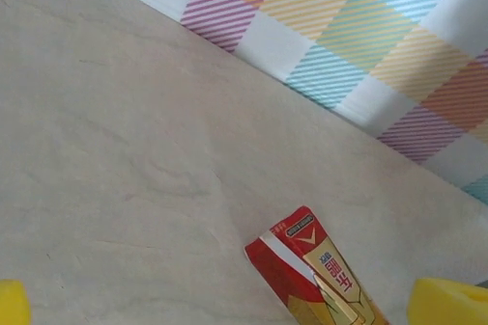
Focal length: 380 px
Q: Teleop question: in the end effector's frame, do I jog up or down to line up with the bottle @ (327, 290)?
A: down
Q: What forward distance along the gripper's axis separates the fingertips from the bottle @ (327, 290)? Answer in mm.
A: 171
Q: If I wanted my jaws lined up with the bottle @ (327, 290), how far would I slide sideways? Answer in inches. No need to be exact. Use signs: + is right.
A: 4
